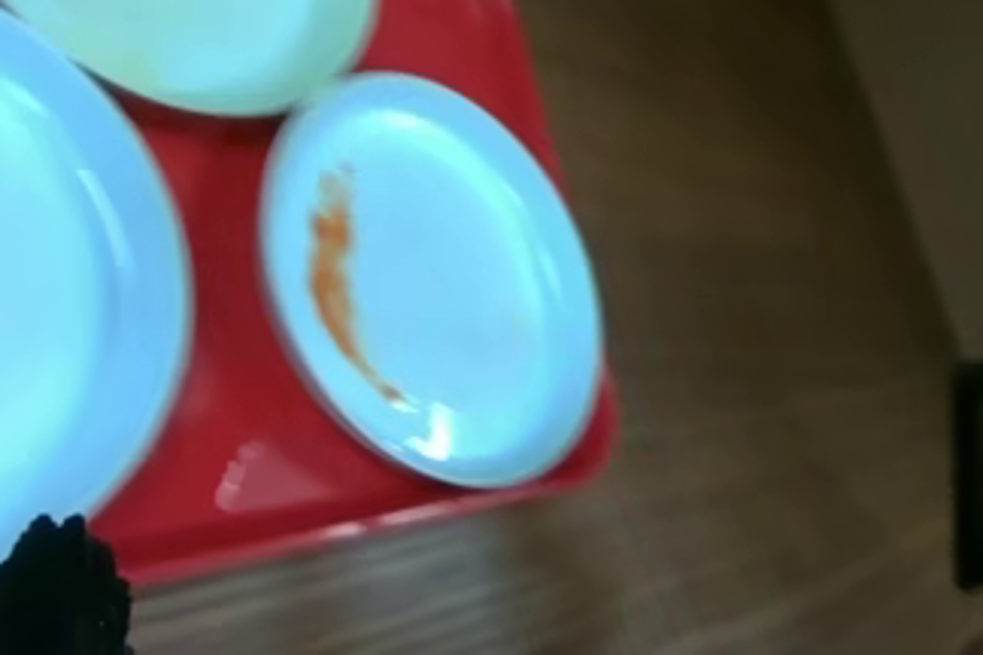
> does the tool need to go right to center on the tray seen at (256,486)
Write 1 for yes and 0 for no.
0
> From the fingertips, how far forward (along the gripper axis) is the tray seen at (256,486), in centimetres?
19
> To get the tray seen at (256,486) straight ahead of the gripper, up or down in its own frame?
down
